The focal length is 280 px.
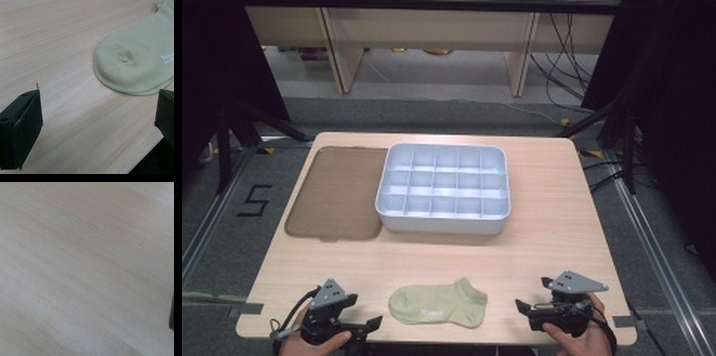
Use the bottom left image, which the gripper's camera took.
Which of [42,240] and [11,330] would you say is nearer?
[11,330]

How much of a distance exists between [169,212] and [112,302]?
7.1cm

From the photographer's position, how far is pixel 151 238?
0.558 feet

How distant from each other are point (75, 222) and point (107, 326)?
67mm

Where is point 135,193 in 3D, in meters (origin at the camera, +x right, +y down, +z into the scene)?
(0.030, -0.049, 0.188)

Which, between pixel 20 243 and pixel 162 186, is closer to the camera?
pixel 20 243

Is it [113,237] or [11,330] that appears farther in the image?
[113,237]

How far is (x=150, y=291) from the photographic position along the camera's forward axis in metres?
0.15

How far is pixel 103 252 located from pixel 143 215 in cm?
3.8

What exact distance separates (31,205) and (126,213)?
60 mm

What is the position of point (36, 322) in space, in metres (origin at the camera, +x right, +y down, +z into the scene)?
(-0.025, 0.027, 0.140)

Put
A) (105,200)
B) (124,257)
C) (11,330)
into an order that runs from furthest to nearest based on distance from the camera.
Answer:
1. (105,200)
2. (124,257)
3. (11,330)

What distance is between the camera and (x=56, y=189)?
0.19m

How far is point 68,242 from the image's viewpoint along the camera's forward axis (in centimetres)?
16.6

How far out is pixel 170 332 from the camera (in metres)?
0.14

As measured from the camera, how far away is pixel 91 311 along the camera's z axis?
5.71 inches

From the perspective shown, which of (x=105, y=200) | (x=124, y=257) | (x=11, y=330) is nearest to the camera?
(x=11, y=330)

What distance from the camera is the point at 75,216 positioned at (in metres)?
0.18

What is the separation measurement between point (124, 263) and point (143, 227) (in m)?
0.03

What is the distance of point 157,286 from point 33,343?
2.76 inches

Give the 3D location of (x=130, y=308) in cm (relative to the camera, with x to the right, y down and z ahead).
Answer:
(2.1, 2.0, 14.7)

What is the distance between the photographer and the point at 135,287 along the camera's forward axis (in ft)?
0.50

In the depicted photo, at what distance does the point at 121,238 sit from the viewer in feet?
0.56
